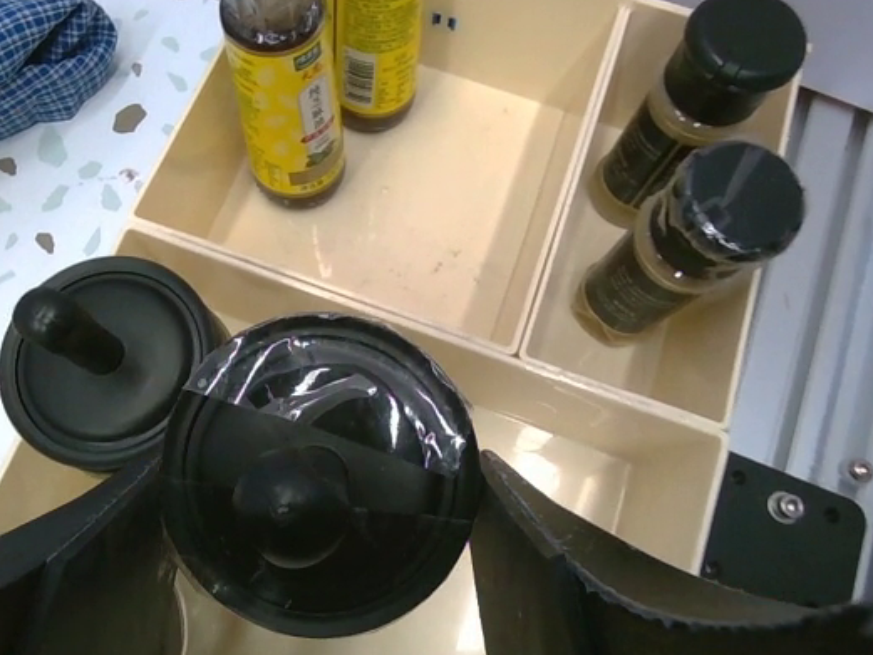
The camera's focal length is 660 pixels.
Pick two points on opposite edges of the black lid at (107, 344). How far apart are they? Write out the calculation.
True span ≈ 6.0 cm
Opposite edges: (43, 451), (156, 263)
Span in the image = √((156 − 43)² + (451 − 263)²) = 219 px
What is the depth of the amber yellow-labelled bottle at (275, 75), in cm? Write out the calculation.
True span ≈ 3.7 cm
Opposite edges: (232, 82), (332, 68)
Span in the image = √((332 − 232)² + (82 − 68)²) = 101 px
Depth = focal length × true span / span in the image = 660 × 3.7 / 101 = 24.2 cm
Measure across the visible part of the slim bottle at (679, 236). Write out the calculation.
True span ≈ 3.7 cm
Opposite edges: (655, 195), (711, 289)
Span in the image = √((711 − 655)² + (289 − 195)²) = 109 px
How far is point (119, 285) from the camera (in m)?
0.184
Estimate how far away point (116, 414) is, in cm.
17.4
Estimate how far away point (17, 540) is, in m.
0.090
